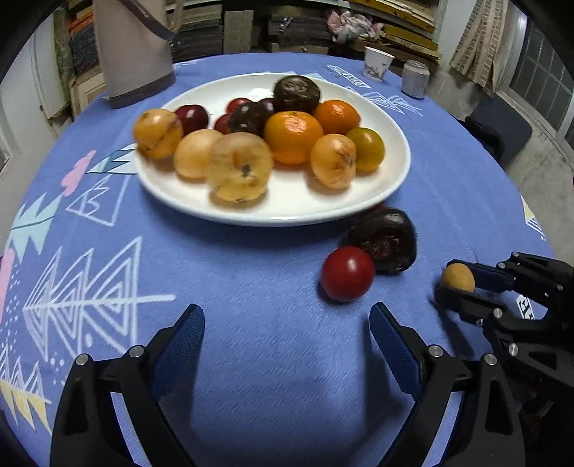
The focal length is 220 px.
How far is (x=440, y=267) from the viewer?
14.6 centimetres

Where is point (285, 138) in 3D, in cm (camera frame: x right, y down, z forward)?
(-0.2, -7.7, 14.7)

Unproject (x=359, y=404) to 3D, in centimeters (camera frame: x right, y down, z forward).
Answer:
(4.0, 8.9, 9.5)

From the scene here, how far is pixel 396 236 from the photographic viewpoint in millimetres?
115

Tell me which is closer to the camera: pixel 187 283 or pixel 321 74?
pixel 187 283

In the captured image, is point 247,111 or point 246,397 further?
point 247,111

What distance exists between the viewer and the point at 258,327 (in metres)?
0.12

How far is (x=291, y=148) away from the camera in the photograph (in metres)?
0.15

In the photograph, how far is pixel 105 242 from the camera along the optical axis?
5.22 inches

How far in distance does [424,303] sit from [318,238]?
89mm

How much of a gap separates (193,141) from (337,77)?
15.90 inches

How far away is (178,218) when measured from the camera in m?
0.15

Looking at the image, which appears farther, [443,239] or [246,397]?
[443,239]

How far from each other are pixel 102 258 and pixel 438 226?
0.933 feet

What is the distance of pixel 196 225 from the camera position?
0.484 ft

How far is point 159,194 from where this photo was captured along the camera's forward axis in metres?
0.12

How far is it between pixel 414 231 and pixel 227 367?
5.20 inches
